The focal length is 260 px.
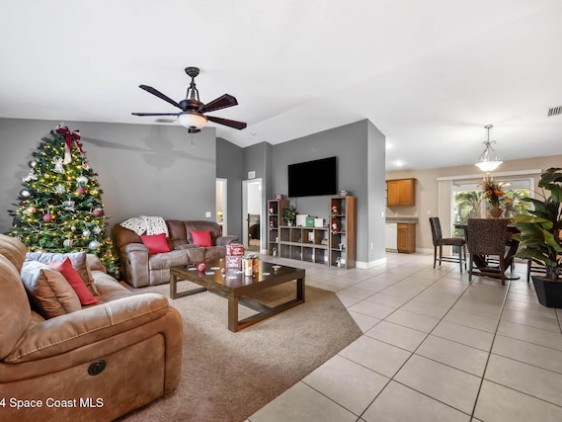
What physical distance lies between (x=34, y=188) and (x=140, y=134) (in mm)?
1962

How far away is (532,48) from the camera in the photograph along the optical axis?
9.41 feet

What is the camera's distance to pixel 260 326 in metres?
2.47

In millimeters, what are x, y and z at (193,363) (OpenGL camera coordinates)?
(-624, -1084, -1878)

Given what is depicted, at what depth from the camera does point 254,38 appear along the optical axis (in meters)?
2.69

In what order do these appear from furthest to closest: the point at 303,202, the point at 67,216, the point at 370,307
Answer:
1. the point at 303,202
2. the point at 67,216
3. the point at 370,307

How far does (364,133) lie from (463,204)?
3.84m

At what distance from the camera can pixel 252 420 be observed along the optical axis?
4.46 feet

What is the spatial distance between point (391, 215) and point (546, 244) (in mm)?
4987

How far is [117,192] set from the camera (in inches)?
191

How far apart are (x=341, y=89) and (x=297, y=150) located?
235 cm

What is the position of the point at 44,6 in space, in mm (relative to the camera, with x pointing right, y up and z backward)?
(-1960, 1702, -2212)

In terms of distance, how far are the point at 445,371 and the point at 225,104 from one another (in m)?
3.20

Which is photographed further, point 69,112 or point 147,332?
point 69,112

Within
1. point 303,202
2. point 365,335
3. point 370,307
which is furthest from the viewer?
point 303,202

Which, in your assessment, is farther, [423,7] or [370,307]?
[370,307]

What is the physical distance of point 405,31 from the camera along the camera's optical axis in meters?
2.63

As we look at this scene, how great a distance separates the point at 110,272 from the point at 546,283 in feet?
18.6

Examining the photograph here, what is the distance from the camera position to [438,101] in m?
4.07

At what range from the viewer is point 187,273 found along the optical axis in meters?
2.98

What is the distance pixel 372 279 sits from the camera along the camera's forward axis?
4.20 metres

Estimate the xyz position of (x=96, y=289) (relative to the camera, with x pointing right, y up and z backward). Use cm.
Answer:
(-156, -66, -224)

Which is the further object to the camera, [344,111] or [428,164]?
[428,164]
